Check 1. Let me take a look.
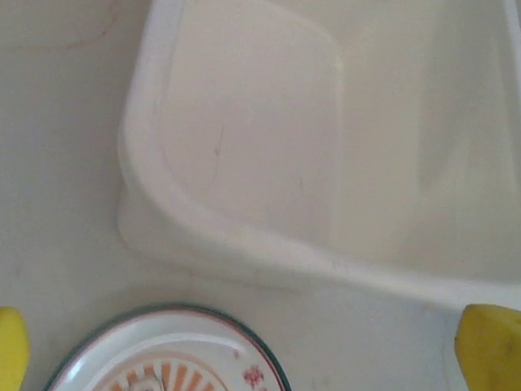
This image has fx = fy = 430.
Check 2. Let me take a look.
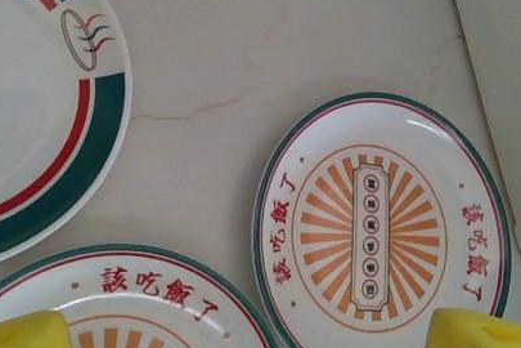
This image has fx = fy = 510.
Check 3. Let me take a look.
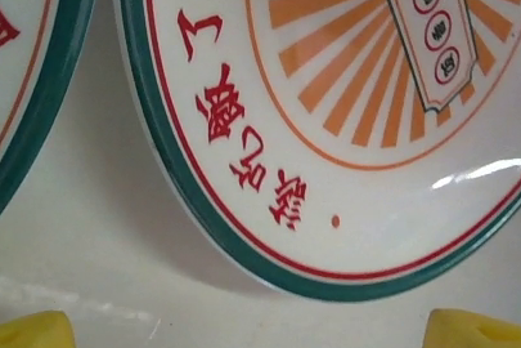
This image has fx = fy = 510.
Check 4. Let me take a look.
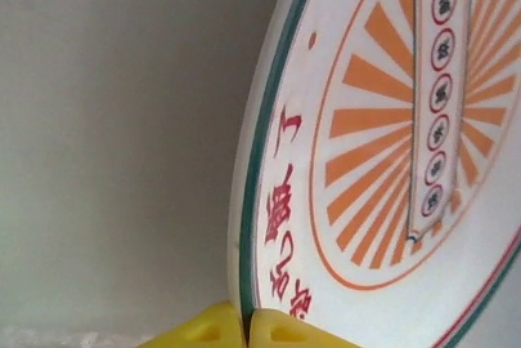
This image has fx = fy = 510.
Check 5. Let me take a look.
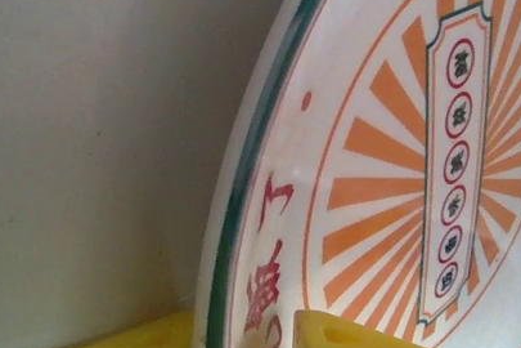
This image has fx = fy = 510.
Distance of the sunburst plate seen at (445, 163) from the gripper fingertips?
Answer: I'd put it at 2.4 inches.
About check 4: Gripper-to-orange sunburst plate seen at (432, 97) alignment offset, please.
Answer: Translate 2.0 inches right and 1.0 inches up.
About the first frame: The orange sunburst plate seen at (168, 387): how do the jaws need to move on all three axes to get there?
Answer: That's 1.9 inches left, 7.4 inches down and 5.1 inches forward.
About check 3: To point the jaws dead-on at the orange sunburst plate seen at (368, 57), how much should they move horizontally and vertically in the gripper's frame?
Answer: The move is 1.2 inches right and 1.4 inches up.
